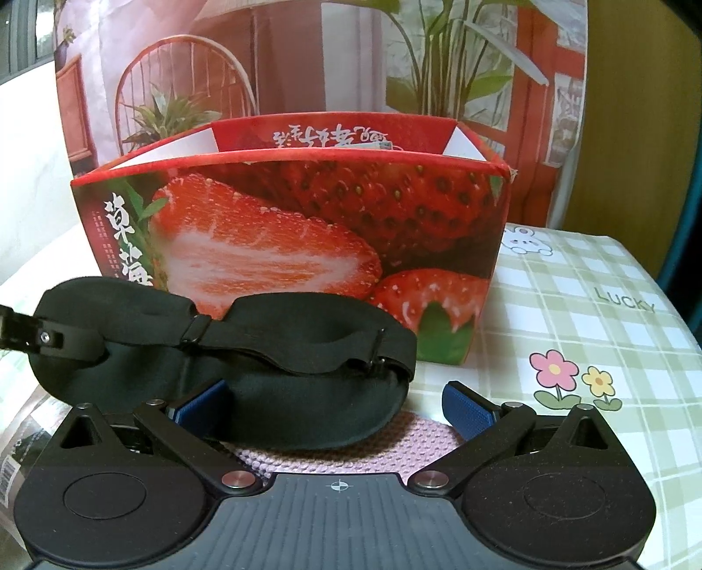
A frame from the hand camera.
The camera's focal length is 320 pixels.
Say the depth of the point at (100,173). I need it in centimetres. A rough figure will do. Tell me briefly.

From the lens, the point at (100,173) is about 17 centimetres away.

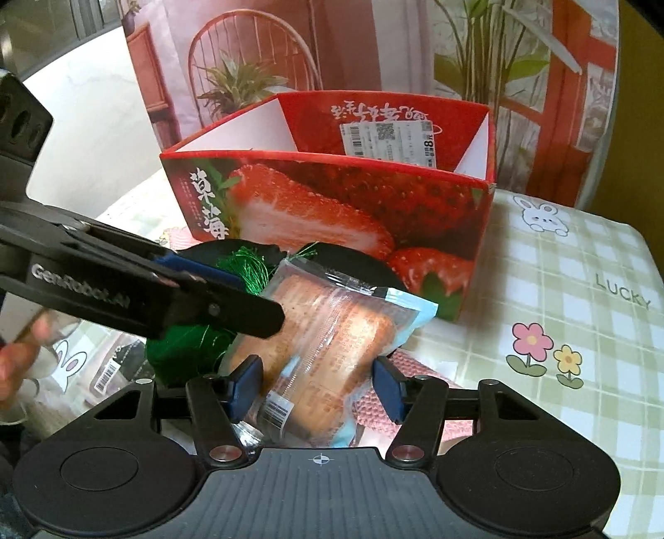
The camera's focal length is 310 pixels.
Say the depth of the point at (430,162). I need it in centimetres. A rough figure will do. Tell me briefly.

From the lens, the point at (430,162) is about 36 centimetres away.

